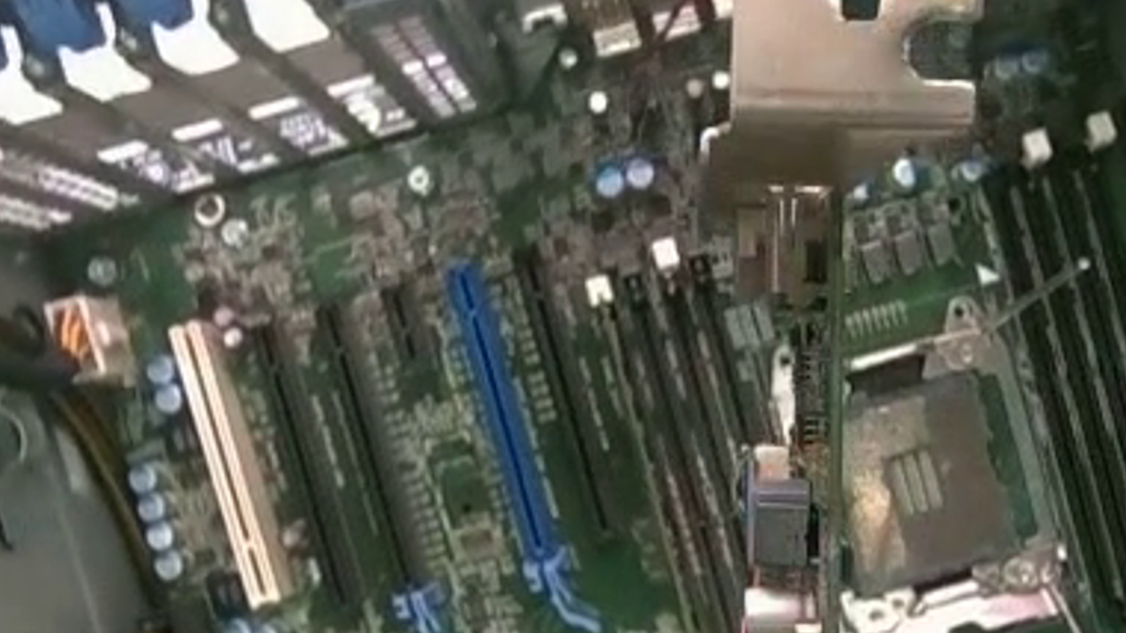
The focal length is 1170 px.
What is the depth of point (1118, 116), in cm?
35.5
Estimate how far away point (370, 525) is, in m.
0.355
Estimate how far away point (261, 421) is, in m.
0.353
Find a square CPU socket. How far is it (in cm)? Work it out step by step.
Location: (926, 492)
Endpoints: (894, 392), (939, 582)
Apparent span = sqrt((939 - 894)**2 + (582 - 392)**2) = 195 px
Physical span ~ 6.0 cm
Depth = focal length * physical span / apparent span = 1170 * 6.0 / 195 = 36.0 cm
